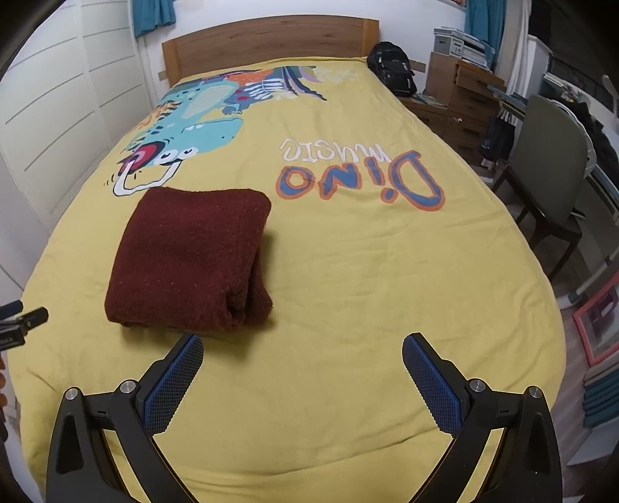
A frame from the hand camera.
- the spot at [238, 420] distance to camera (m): 0.229
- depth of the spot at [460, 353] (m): 0.256
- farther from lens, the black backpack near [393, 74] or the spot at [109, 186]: black backpack near [393, 74]
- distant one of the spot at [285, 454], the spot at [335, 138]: spot at [335, 138]
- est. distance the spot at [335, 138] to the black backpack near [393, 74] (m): 1.148
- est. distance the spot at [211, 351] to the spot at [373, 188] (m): 0.396
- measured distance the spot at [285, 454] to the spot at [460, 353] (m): 0.255
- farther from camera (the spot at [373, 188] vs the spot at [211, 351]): spot at [373, 188]
